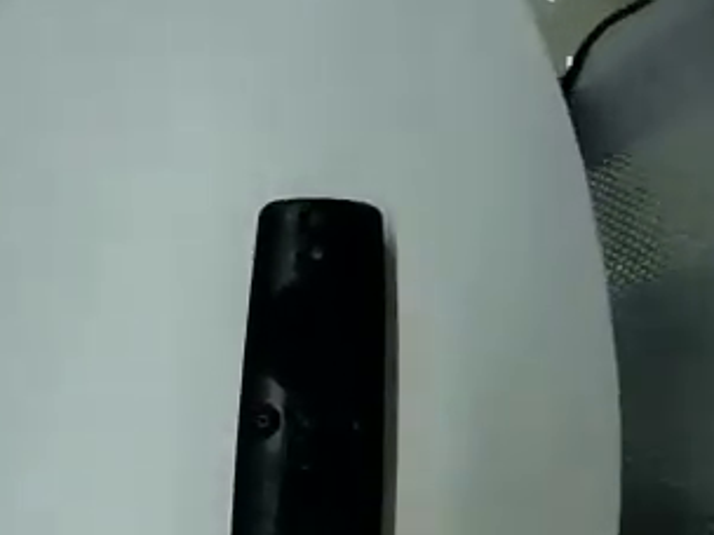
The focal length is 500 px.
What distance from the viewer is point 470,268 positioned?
6.01 inches

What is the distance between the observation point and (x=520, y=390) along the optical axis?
0.14m

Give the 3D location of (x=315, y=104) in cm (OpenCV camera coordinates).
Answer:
(-1.4, -6.3, 18.2)

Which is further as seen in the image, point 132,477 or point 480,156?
point 480,156

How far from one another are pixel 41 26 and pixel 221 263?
8.12 inches

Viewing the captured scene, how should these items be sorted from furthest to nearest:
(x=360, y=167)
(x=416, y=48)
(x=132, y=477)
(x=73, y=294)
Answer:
(x=416, y=48) > (x=360, y=167) > (x=73, y=294) > (x=132, y=477)

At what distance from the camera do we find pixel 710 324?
0.13m

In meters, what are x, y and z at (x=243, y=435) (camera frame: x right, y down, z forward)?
(-0.027, 0.040, 0.113)

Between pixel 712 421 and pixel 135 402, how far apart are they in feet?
0.59

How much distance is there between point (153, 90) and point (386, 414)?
0.517 feet

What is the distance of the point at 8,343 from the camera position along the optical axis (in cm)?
13.4

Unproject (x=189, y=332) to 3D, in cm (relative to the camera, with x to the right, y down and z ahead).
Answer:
(-4.9, 1.8, 13.9)

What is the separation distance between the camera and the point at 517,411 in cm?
13.3

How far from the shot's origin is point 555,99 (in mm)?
193

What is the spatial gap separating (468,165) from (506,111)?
37 mm

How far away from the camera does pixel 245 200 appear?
0.16 m

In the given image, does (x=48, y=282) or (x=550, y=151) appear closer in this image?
(x=48, y=282)

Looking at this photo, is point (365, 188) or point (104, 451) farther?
point (365, 188)

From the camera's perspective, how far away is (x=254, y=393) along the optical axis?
11.5cm

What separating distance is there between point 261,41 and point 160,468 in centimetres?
17.6

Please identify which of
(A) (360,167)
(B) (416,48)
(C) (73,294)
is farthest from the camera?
(B) (416,48)

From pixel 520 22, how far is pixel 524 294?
0.506 feet

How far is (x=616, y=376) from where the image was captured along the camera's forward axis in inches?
5.46
